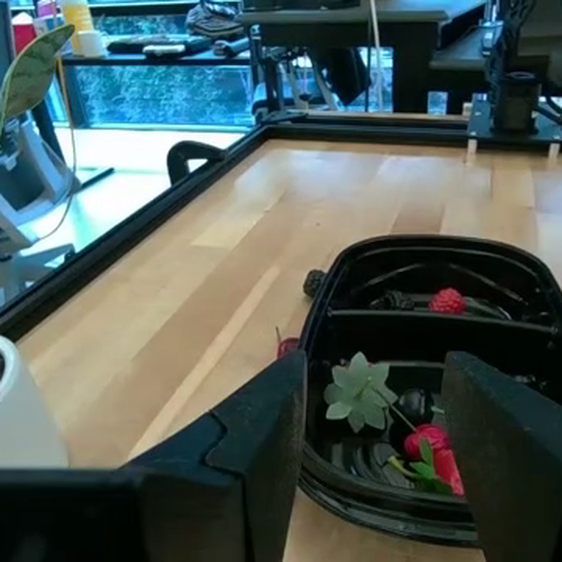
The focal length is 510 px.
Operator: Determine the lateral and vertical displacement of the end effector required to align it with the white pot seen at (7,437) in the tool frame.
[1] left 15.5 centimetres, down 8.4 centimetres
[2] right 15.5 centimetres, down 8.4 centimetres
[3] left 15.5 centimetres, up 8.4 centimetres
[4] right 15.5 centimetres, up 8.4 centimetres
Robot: [1] left 15.5 centimetres, down 8.4 centimetres
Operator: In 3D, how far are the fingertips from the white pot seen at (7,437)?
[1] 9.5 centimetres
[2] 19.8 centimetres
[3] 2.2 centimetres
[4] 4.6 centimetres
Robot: [2] 19.8 centimetres
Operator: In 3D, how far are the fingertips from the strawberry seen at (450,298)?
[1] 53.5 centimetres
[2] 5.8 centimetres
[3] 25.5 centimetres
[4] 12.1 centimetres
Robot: [3] 25.5 centimetres
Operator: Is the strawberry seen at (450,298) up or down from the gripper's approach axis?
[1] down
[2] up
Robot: [1] down
